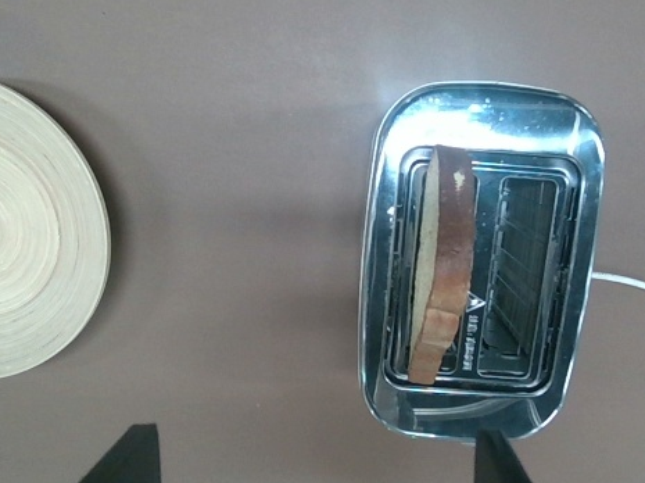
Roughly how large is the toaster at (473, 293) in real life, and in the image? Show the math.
Real size ≈ 24.6 cm
Edge pixels: (457, 438), (497, 84)
Apparent size = sqrt((497 - 457)^2 + (438 - 84)^2) = 356 px
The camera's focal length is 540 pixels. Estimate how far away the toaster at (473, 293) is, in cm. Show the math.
Depth = focal length * real size / apparent size = 540 * 24.6 / 356 = 37.3 cm
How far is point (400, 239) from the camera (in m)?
0.359
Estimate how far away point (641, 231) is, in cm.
54.0
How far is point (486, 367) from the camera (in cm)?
38.3
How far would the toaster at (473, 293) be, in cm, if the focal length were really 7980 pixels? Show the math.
Depth = focal length * real size / apparent size = 7980 * 24.6 / 356 = 551.4 cm
